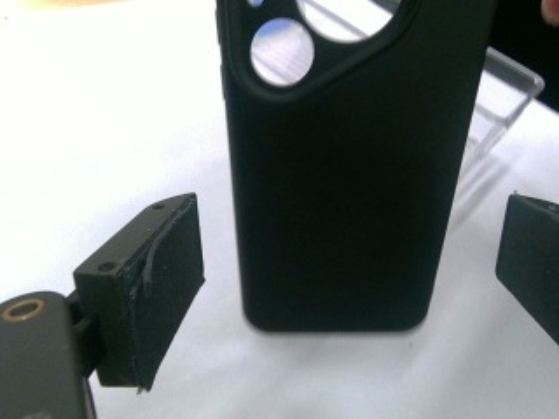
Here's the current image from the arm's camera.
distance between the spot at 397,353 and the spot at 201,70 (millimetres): 264
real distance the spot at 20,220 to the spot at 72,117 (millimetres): 86
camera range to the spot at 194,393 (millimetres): 170
